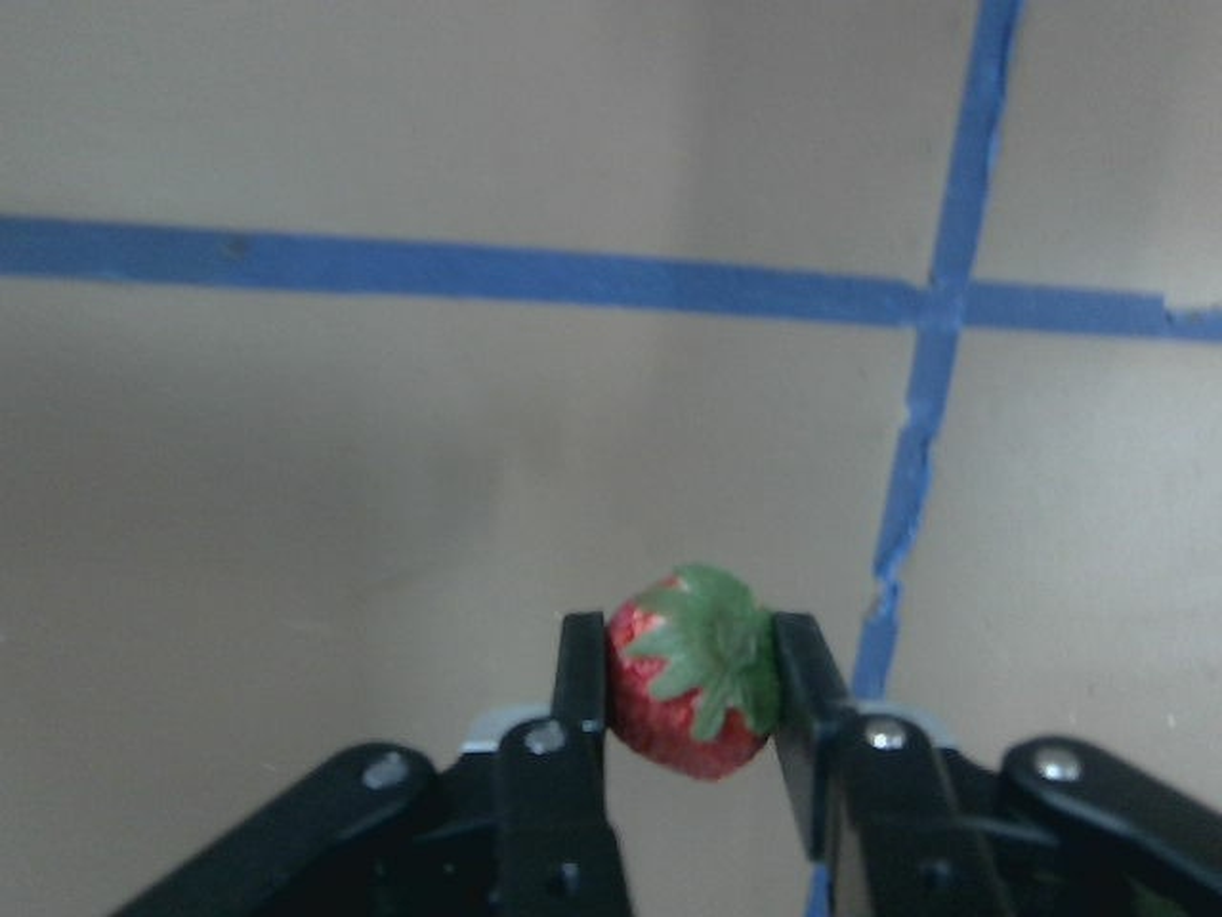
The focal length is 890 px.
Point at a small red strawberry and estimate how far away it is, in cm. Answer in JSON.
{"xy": [692, 669], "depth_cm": 13.8}
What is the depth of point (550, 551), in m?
0.187
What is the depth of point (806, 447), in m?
0.192
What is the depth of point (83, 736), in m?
0.180
